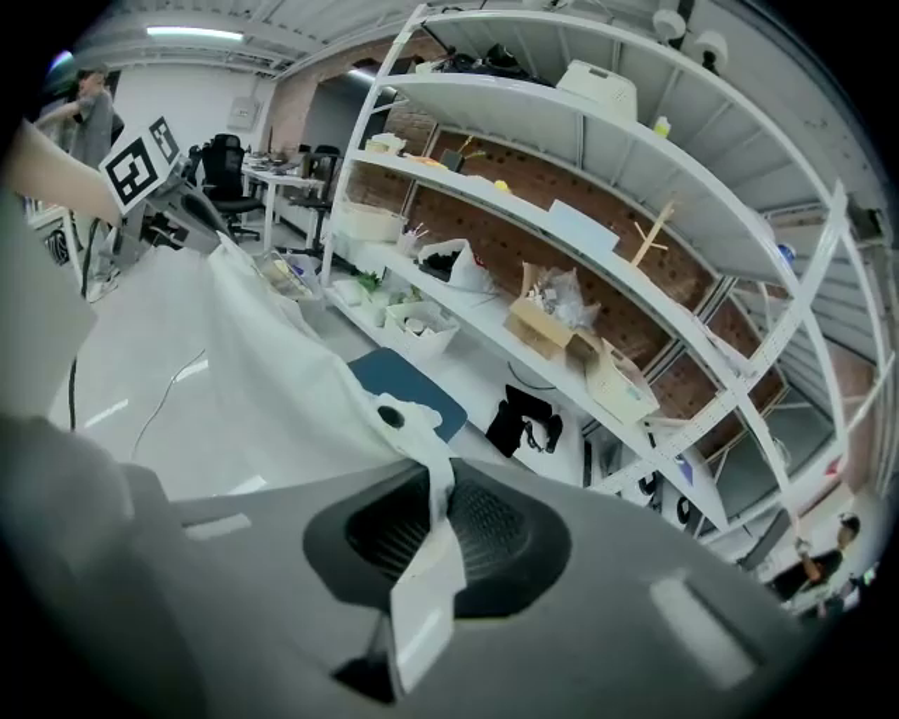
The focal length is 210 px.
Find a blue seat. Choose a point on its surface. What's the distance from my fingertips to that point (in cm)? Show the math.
Where the fingertips would meet: at (432, 454), depth ≈ 10.7 cm
Blue seat: at (409, 391), depth ≈ 63.9 cm
Forward = object depth - fingertip depth = 63.9 - 10.7 = 53.2 cm
Right of the fingertips ≈ -10.3 cm
Down from the fingertips ≈ 5.7 cm
Straight-line distance = √(forward² + right² + down²) = √(53.2² + (-10.3)² + 5.7²) = 54.5 cm
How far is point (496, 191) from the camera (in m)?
0.58
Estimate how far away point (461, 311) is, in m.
0.81
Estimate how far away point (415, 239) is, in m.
0.92
